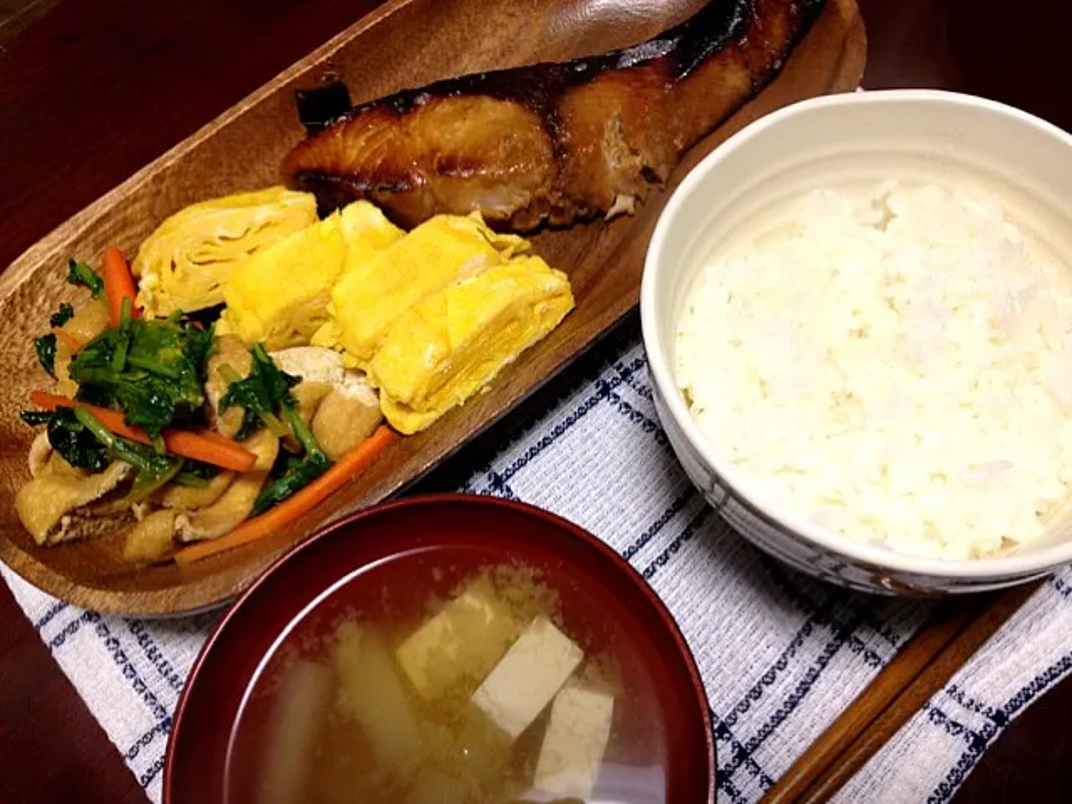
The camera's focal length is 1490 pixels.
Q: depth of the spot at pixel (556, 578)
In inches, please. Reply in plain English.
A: The camera is separated from the spot at pixel (556, 578) by 13.5 inches.
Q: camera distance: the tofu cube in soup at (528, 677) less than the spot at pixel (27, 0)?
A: Yes.
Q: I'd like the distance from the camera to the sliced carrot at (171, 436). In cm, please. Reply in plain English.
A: Seen from the camera, the sliced carrot at (171, 436) lies at a depth of 37.7 centimeters.
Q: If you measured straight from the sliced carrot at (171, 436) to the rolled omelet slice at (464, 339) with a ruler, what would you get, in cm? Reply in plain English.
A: Straight-line distance, the sliced carrot at (171, 436) to the rolled omelet slice at (464, 339): 7.8 centimeters.
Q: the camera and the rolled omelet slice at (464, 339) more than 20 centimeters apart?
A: Yes.
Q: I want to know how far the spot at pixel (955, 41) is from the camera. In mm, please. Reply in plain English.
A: From where the picture was taken, the spot at pixel (955, 41) is about 472 millimeters away.
